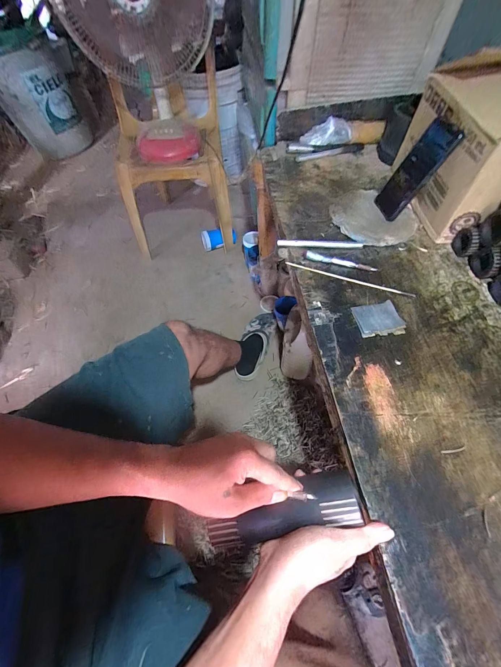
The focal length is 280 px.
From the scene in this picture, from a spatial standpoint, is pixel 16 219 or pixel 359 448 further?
pixel 16 219

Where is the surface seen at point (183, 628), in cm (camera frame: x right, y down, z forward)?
(-7.3, 32.1, 30.5)

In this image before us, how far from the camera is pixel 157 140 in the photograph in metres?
0.97

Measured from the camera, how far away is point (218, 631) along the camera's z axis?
263mm

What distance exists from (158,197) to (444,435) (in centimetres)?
162.9

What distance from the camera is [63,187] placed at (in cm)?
167.6

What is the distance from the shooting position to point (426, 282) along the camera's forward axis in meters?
0.49

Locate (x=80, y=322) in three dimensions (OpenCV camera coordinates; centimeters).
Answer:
(-68.4, -4.3, 113.1)

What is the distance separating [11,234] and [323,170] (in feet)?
4.91

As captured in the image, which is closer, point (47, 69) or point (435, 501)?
point (435, 501)

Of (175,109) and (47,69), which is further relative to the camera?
(47,69)

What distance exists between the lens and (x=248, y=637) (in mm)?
248

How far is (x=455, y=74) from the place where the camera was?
45.4 centimetres

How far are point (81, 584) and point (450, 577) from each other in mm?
386

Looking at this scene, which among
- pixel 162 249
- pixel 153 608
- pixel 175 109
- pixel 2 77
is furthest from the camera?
pixel 2 77

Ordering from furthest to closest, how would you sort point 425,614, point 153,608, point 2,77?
point 2,77 > point 153,608 > point 425,614

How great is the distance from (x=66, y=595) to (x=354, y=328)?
18.79 inches

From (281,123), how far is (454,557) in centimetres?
88.8

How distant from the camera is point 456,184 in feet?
1.57

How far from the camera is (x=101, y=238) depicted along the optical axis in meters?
1.48

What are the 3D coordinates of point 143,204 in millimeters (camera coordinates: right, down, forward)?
(-571, -691, 1499)

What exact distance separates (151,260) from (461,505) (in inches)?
52.28

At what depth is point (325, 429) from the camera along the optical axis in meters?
0.82
